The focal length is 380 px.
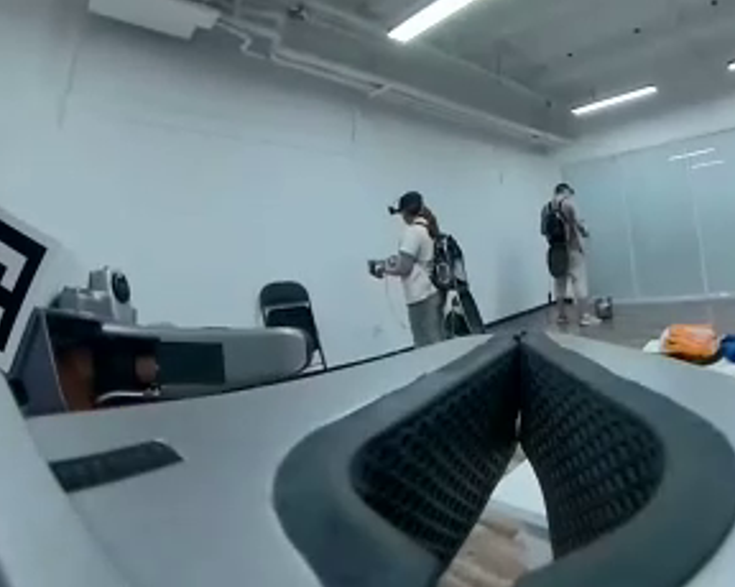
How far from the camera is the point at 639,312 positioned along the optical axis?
4743 millimetres

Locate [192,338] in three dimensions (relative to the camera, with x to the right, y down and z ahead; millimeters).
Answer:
(-80, 23, 193)

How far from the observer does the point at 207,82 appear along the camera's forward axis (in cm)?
361.3

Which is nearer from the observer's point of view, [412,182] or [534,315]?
[412,182]

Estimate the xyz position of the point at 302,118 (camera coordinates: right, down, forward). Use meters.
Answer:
(-0.802, -1.831, 4.126)

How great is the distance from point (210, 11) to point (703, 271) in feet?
22.661

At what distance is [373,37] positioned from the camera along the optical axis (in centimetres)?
390.5

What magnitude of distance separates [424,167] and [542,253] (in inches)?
109.97

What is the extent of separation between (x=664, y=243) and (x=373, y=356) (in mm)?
4629

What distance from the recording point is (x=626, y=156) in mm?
5211

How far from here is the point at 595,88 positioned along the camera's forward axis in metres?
5.184

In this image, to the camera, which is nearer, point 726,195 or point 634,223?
point 726,195

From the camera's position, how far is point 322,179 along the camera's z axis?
4316 millimetres

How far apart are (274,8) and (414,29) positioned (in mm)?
1394

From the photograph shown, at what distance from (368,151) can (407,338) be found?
2299mm

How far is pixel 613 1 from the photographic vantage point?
298.6 cm

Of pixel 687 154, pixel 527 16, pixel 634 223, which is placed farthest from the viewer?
pixel 634 223

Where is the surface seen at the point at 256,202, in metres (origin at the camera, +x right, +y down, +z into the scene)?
(-1.129, -0.843, 4.008)

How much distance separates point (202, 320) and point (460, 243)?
129.26 inches

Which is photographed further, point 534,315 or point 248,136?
point 534,315

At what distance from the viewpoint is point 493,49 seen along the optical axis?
4.603 metres

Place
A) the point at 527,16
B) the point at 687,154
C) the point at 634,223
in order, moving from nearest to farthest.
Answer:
the point at 527,16, the point at 687,154, the point at 634,223

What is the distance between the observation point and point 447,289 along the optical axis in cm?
307.7
